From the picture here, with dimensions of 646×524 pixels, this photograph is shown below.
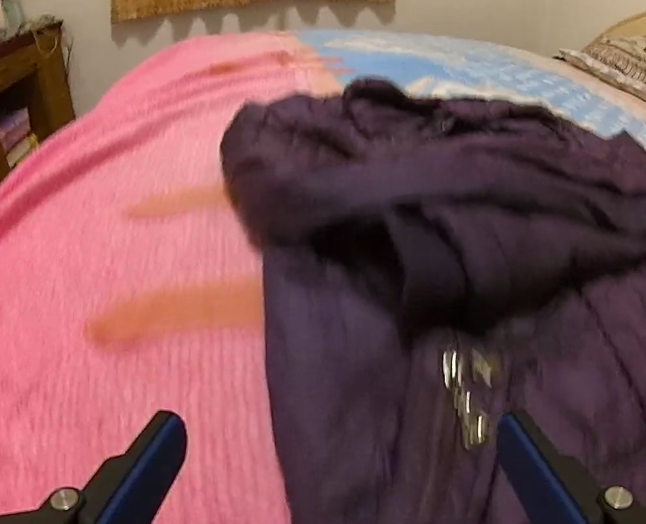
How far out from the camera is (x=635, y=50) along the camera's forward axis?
1165 mm

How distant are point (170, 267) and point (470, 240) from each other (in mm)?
188

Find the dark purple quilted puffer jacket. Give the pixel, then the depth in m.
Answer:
(513, 303), 0.204 m

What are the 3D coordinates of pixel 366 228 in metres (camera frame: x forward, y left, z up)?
(0.238, -0.025, 0.020)

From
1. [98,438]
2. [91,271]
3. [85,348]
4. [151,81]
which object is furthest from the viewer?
[151,81]

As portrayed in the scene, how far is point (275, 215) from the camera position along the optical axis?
259 millimetres

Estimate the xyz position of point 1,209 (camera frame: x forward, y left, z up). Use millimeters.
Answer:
(289, 298, 59)

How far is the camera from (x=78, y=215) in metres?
0.301

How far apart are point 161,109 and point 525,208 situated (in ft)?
1.421

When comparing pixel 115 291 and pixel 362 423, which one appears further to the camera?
pixel 115 291

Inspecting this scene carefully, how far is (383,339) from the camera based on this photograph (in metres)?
0.210

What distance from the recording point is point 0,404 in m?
0.164

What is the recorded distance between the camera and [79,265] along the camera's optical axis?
25.6 cm

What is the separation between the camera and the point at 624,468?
13.7 cm

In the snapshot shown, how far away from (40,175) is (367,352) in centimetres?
37.3

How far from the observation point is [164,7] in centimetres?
168.7

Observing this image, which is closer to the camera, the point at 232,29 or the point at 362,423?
the point at 362,423

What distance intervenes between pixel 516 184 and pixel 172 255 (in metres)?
0.239
